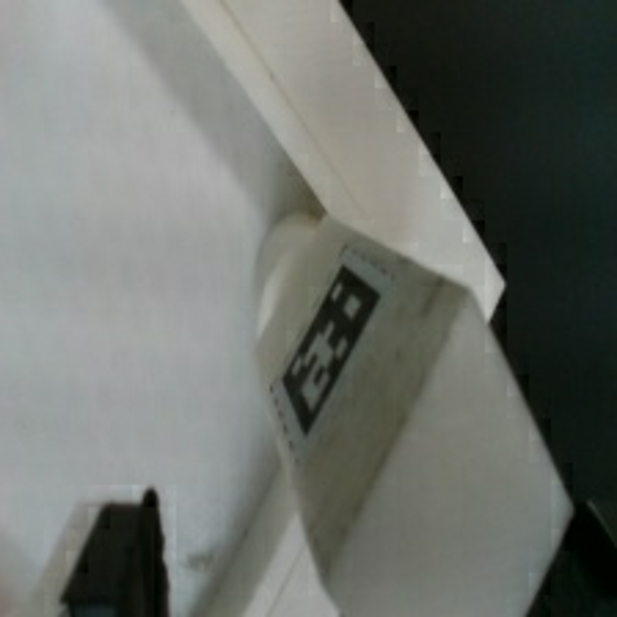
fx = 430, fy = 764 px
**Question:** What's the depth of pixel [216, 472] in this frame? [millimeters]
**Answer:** About 168 mm

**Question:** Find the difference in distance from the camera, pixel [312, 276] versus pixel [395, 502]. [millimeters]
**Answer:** About 49 mm

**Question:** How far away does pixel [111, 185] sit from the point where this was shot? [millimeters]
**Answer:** About 146 mm

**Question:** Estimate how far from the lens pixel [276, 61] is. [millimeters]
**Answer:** About 124 mm

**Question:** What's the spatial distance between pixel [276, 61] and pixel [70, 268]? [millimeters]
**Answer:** About 82 mm

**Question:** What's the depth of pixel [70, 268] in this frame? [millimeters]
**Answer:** About 148 mm

